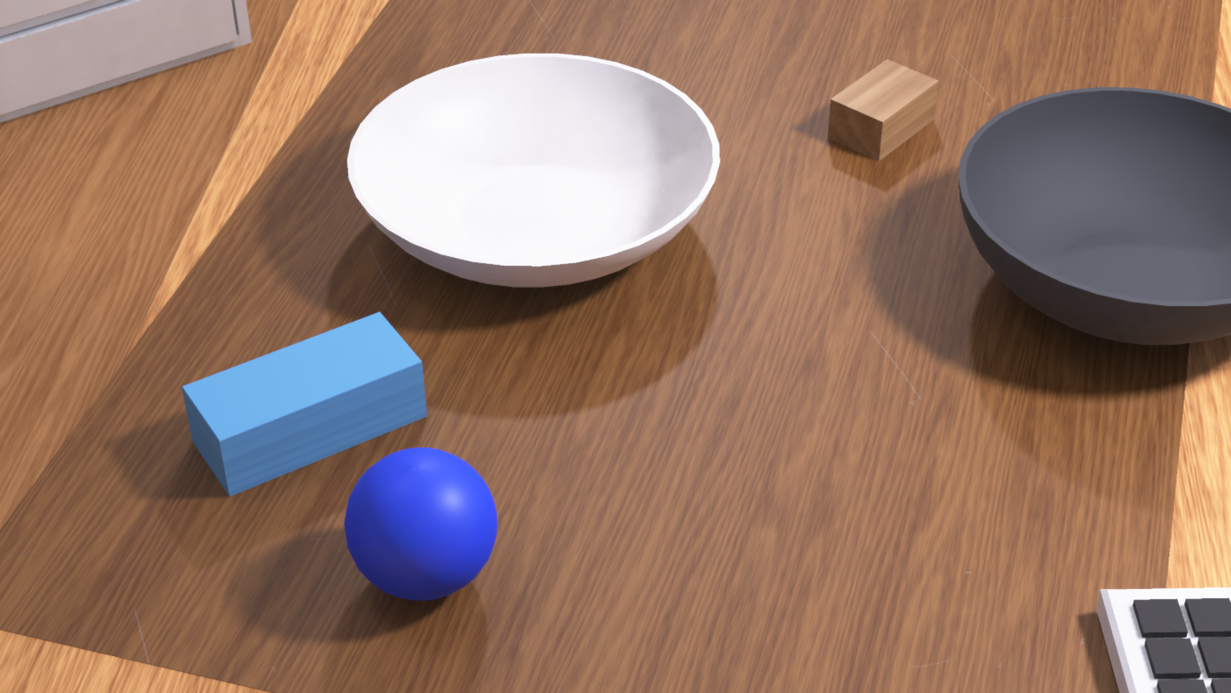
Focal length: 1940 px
The camera's distance to pixel (688,47) comes out to 103.4 cm.
From the lens, the block located at (882,109) is about 94.6 cm away.
From the viewpoint of this photo, the bowl located at (1108,210) is 91.0 cm away.
Measured from the camera, the ball located at (420,524) is 69.7 cm away.
Pixel (165,491) and the block located at (882,109) sit about 39.3 cm from each other.
